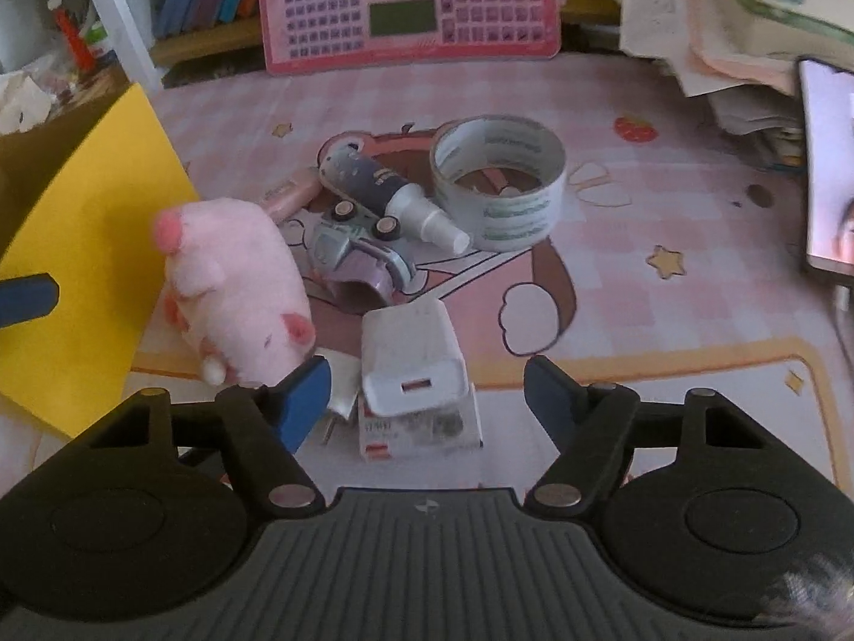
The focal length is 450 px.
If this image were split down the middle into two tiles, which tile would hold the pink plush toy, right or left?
Left.
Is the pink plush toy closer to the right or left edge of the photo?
Left.
